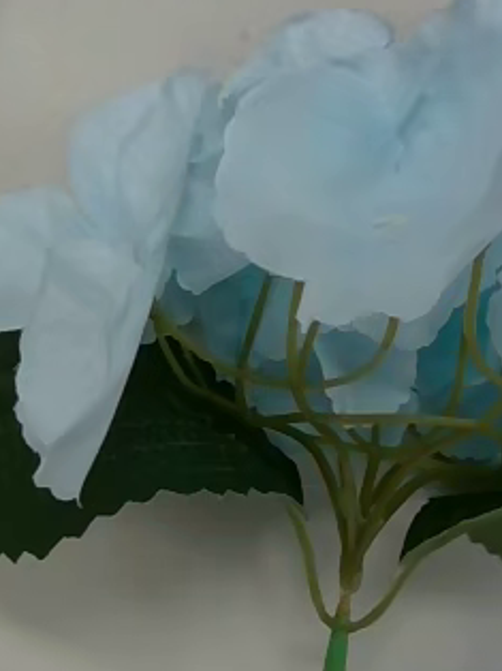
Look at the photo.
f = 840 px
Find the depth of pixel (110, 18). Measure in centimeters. Roughly 21.2 cm.
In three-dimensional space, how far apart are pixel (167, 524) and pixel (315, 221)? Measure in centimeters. Somewhere around 9.5 cm.
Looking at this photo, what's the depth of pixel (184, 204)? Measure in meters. I'd estimate 0.149 m.
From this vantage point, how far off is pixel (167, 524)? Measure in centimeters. 19.9 cm or so.
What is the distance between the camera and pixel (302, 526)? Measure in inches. Estimated at 8.0 in.
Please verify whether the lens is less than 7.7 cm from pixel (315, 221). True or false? False
